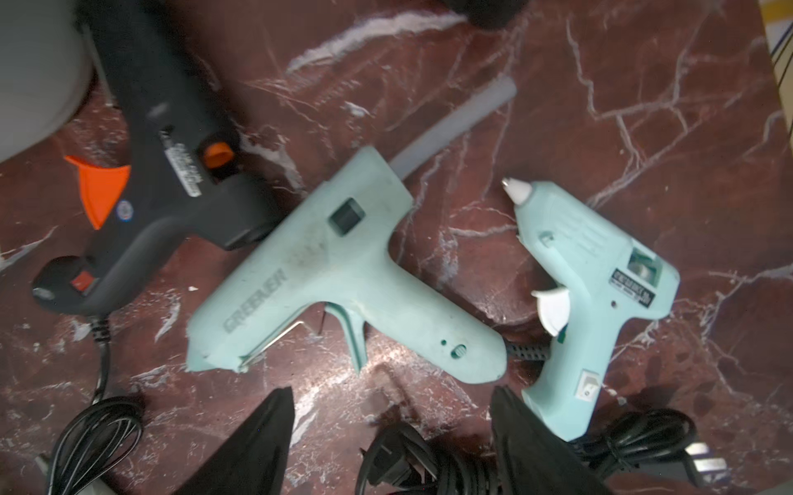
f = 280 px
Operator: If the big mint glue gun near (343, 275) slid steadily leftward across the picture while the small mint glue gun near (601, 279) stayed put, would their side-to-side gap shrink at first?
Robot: No
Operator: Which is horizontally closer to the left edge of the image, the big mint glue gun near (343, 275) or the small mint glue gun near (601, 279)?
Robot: The big mint glue gun
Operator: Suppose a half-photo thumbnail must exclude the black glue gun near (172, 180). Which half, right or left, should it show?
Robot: Right
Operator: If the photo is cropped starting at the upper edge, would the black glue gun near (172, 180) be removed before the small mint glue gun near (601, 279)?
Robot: Yes
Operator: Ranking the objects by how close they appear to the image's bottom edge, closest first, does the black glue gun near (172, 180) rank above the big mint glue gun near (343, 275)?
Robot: No
